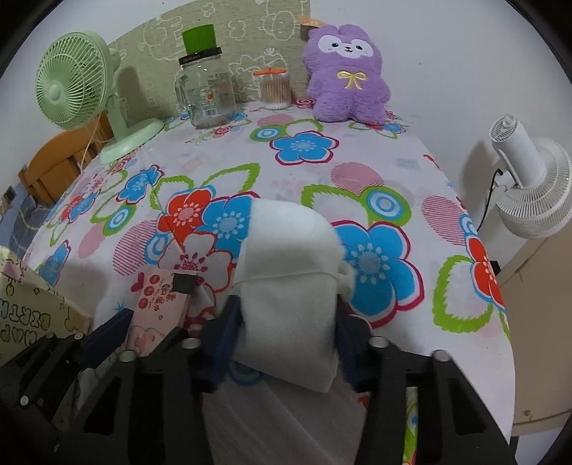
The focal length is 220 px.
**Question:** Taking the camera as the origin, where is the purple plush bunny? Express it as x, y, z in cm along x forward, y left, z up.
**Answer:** (23.6, -8.8, 27.7)

